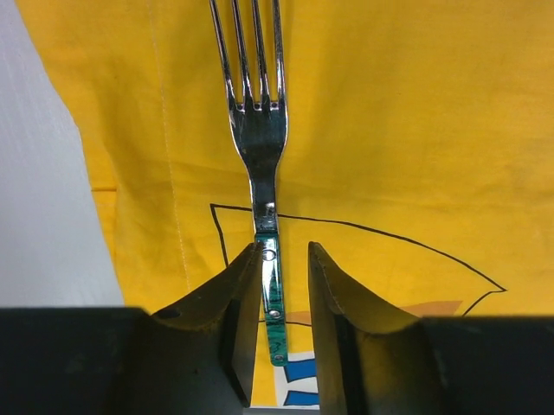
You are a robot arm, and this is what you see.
measured depth of the spot at (126, 28) (centimetres) ... 12.2
which nearer the spot at (29, 124) vs the spot at (56, 264) ... spot at (29, 124)
the spot at (119, 303) distance from viewpoint (centimetres) ... 20.6
viewer distance to the spot at (501, 294) (centimetres) ... 19.4
the spot at (336, 79) distance from lens (centimetres) ... 13.1
